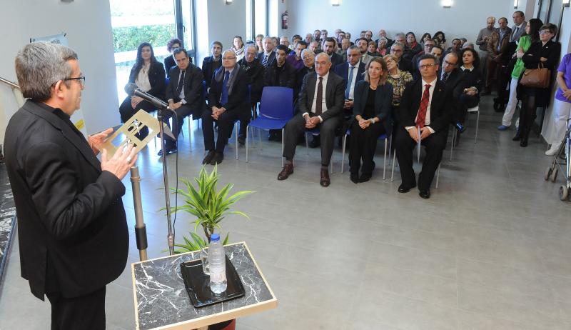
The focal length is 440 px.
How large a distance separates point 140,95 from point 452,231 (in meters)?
2.82

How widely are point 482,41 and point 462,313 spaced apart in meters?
9.78

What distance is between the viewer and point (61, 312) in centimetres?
165

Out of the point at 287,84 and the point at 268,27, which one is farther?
the point at 268,27

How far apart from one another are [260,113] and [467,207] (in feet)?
8.84

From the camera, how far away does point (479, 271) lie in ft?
10.2

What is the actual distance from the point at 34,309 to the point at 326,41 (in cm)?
587

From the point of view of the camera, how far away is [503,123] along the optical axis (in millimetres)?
6980

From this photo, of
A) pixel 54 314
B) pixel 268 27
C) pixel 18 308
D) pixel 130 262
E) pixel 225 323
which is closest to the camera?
pixel 54 314

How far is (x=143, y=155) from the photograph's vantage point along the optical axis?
5504 mm

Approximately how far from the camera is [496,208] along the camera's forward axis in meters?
4.14

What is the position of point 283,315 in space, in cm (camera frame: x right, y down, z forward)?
(-2, 90, 263)

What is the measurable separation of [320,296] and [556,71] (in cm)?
525

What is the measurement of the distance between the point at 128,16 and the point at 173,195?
3.98 meters

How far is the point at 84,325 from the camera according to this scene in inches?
65.4

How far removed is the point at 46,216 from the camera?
1.38m

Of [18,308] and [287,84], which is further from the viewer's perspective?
[287,84]

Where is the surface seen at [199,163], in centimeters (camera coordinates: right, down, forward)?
(-103, -1, 524)

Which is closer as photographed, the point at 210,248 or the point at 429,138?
the point at 210,248

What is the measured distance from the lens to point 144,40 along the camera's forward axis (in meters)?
7.40

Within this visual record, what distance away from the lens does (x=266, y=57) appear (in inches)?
293

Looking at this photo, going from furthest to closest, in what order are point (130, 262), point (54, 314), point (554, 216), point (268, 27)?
point (268, 27)
point (554, 216)
point (130, 262)
point (54, 314)

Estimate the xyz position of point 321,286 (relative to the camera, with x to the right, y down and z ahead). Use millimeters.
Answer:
(240, 811, 2912)
